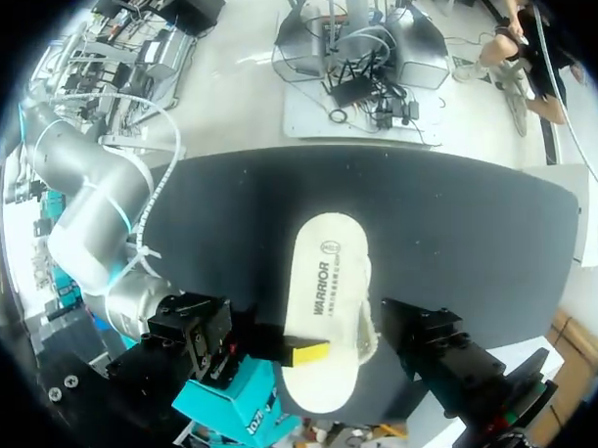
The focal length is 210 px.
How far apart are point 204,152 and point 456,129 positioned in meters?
1.49

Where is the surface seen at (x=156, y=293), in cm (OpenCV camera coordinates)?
(-16.5, 7.9, 18.7)

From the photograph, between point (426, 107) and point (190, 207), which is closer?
point (190, 207)

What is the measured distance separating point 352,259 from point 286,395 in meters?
0.47

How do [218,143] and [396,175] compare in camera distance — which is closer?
[396,175]

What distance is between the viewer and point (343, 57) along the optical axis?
686 mm

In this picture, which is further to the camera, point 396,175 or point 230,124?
point 230,124

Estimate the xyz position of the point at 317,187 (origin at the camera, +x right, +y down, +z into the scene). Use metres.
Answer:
(0.028, -0.055, 0.305)

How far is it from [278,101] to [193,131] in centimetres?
63.3

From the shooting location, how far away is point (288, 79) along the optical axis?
2.800ft

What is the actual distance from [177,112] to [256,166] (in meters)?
1.45

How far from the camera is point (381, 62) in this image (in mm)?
692

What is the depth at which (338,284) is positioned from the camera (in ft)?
0.58

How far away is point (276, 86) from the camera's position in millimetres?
1003

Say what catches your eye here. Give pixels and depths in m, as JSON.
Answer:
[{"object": "insole", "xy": [321, 292], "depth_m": 0.178}]

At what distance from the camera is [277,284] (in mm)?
346

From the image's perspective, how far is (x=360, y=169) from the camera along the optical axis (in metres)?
0.28

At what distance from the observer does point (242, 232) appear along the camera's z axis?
0.35 metres
